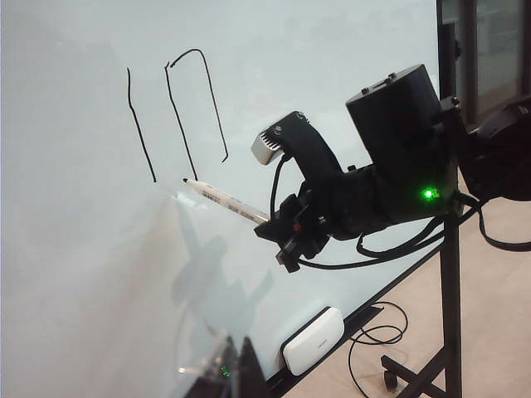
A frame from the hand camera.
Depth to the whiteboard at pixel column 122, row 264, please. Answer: 444 mm
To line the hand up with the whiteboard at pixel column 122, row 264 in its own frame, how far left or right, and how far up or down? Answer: 170 mm to the left, 203 mm down
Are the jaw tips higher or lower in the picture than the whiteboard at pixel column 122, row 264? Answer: lower
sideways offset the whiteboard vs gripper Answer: 170 mm to the left
